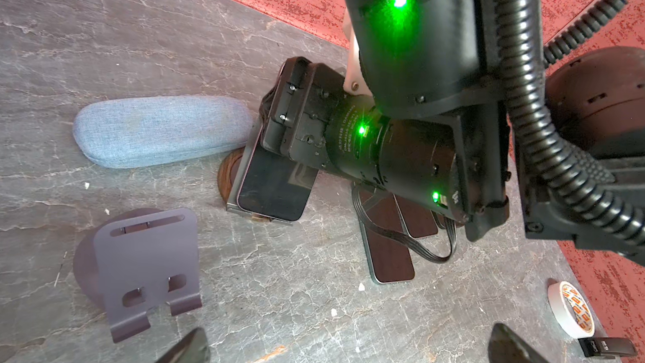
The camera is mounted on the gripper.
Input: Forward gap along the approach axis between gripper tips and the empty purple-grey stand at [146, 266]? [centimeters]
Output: About 9.4 centimeters along the axis.
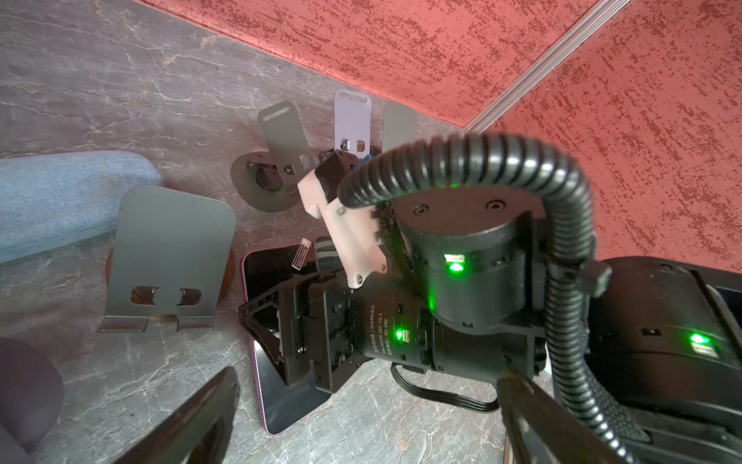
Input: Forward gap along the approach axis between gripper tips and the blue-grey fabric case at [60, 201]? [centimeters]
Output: About 12.2 centimeters along the axis.
